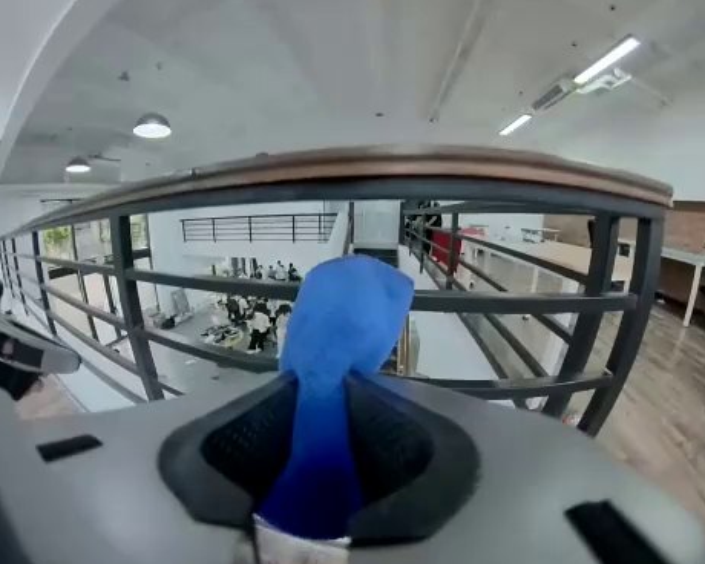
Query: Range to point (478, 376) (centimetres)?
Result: The depth is 123 centimeters.
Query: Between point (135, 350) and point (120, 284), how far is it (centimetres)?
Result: Around 22 centimeters, point to point.
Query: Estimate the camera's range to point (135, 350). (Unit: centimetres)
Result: I'd estimate 54 centimeters.
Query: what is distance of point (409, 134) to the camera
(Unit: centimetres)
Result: Around 531 centimeters.
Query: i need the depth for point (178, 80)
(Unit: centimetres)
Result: Approximately 248 centimeters.
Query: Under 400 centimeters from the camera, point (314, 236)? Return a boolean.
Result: False
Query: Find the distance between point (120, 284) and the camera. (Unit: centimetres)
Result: The camera is 48 centimeters from point (120, 284).
